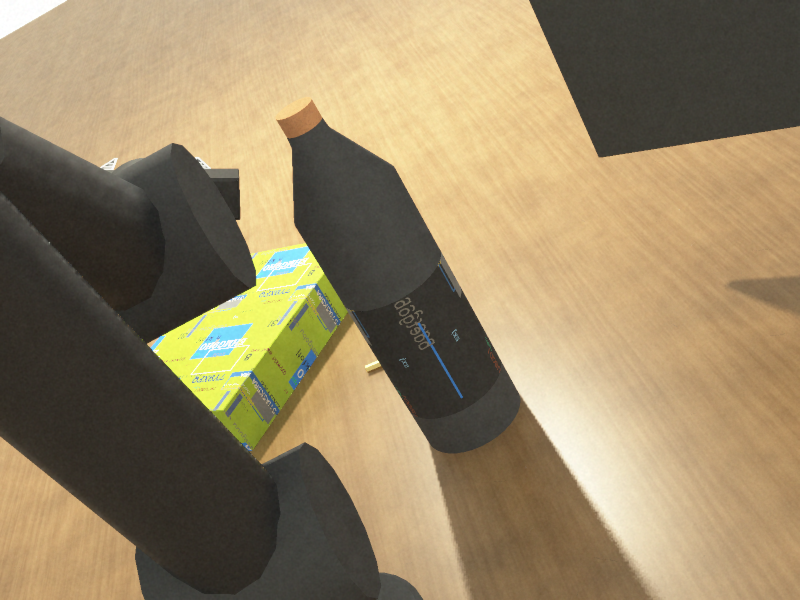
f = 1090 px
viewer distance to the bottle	81.9 cm
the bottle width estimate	8.6 cm
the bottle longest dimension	31.6 cm
